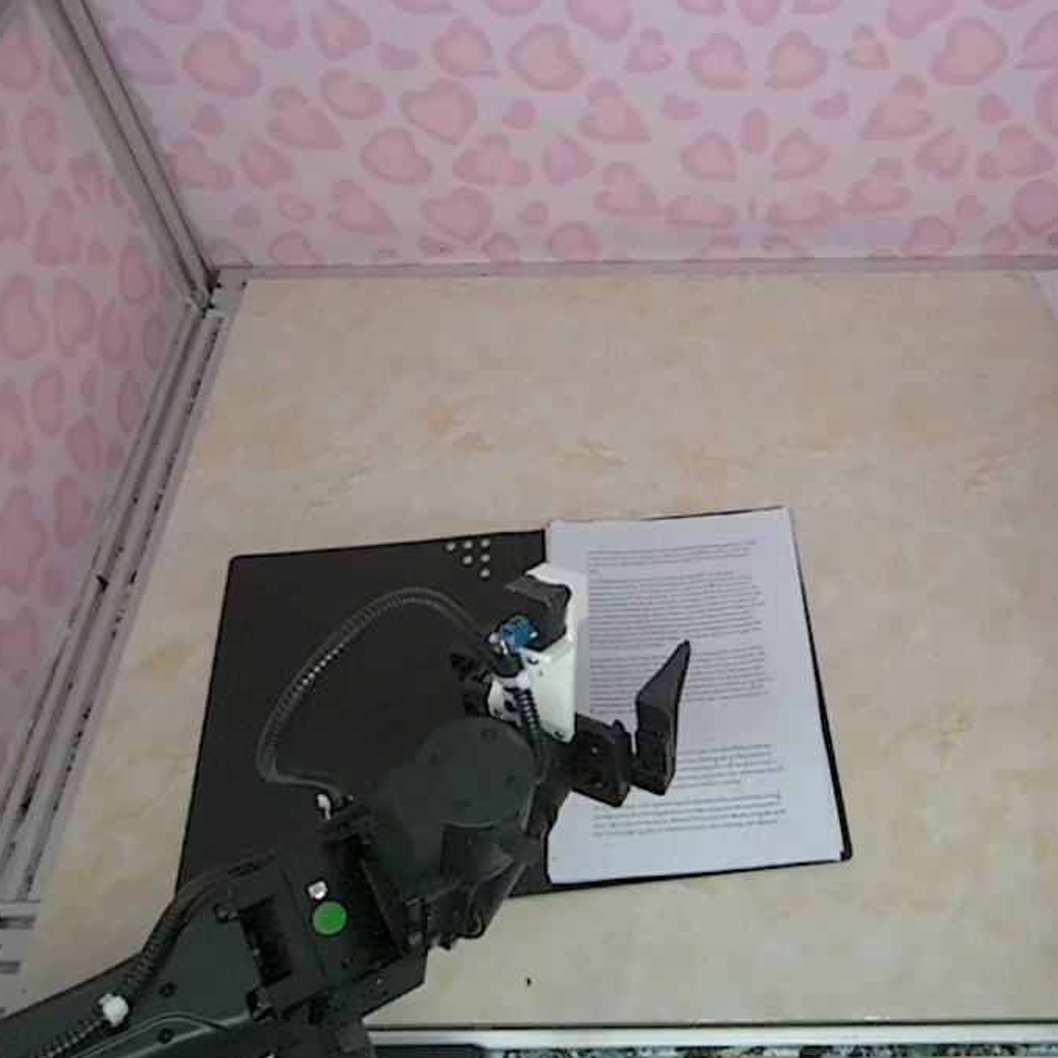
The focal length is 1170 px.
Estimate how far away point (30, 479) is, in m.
0.991
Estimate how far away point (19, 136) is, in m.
0.976
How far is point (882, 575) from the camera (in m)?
1.009
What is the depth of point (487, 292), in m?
1.222
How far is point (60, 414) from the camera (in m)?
1.035
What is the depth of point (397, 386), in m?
1.144
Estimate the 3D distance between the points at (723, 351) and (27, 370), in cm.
62.2
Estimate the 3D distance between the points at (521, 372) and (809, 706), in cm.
43.5
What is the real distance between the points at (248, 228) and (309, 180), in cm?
10.1
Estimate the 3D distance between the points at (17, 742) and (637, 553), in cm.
53.1
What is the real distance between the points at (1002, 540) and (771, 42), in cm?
49.4
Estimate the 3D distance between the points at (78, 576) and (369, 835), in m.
0.617
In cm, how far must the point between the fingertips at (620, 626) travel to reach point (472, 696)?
11.0
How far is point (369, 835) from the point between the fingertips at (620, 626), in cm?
21.1
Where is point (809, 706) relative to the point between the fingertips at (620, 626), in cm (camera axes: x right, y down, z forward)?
13.8, 10.1, 17.4
